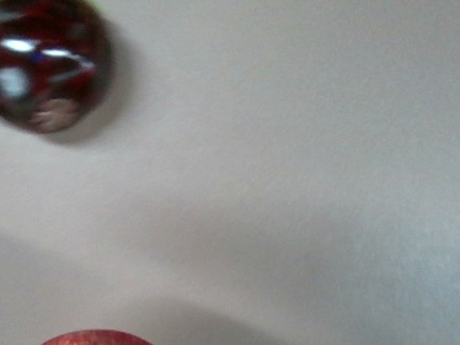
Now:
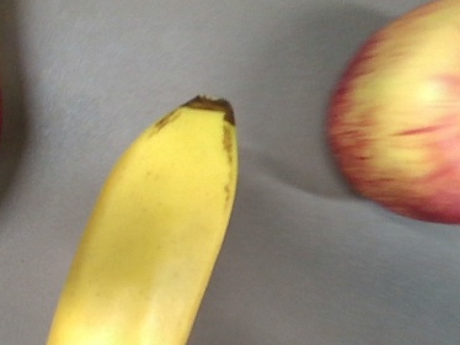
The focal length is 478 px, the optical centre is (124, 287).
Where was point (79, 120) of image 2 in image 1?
out of view
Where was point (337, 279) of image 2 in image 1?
out of view
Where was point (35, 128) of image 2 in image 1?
out of view
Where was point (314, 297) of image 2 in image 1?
out of view
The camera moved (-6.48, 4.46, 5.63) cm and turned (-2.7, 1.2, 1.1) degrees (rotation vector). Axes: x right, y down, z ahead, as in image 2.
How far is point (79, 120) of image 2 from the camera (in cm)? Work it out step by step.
In image 1: out of view, so can't triangulate
Depth by eye ≈ 19.9 cm
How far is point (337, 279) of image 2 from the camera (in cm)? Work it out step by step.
In image 1: out of view, so can't triangulate
Depth by eye ≈ 20.9 cm
